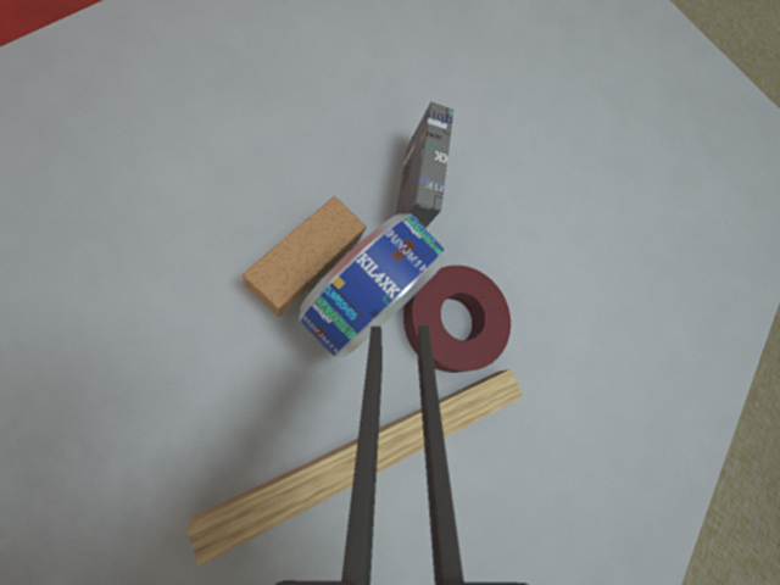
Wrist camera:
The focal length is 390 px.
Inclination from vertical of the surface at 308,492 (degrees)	90
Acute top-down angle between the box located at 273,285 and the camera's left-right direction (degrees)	49
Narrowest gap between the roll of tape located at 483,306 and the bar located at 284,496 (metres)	0.009
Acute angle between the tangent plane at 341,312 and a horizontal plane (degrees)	48
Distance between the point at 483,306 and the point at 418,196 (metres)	0.086
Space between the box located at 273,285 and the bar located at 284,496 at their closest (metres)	0.086
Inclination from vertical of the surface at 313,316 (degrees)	21
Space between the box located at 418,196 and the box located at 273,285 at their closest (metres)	0.024
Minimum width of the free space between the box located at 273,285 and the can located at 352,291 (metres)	0.010
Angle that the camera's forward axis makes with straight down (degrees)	22
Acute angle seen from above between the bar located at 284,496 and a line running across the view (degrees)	23
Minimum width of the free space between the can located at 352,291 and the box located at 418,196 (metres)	0.011
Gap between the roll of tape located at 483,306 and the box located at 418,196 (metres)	0.027
